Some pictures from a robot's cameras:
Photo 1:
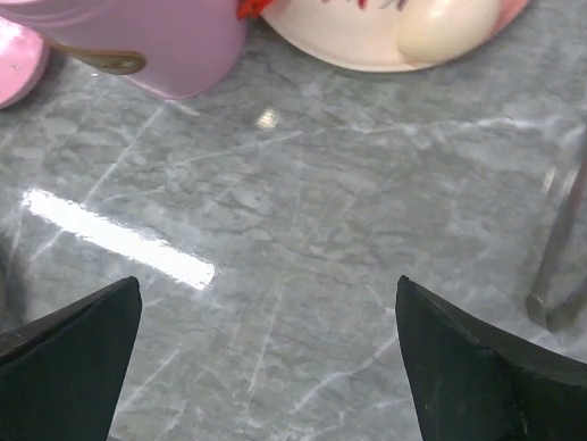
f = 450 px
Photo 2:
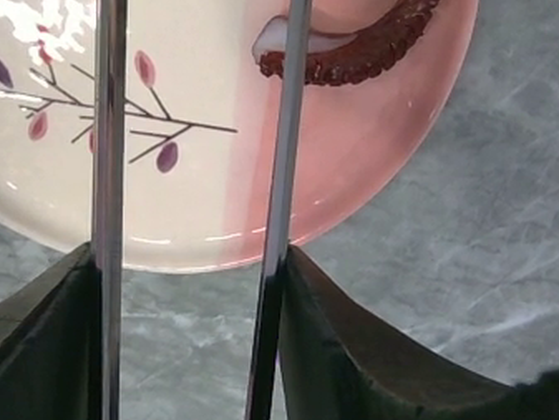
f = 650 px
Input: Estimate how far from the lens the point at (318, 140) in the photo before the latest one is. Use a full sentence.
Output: The camera's distance to the point at (318, 140) in the photo before the latest one comes out to 30.7 cm.
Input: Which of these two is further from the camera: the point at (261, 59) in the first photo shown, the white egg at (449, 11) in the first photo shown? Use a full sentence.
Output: Of the point at (261, 59) in the first photo shown and the white egg at (449, 11) in the first photo shown, the one with the larger depth is the point at (261, 59) in the first photo shown.
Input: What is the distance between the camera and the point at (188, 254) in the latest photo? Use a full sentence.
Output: The camera's distance to the point at (188, 254) in the latest photo comes out to 25.1 cm.
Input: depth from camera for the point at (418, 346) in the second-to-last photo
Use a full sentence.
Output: In camera coordinates, the point at (418, 346) in the second-to-last photo has a depth of 12.4 cm.
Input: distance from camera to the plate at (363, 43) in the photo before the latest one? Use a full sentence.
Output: From where the picture was taken, the plate at (363, 43) in the photo before the latest one is about 29.4 cm away.
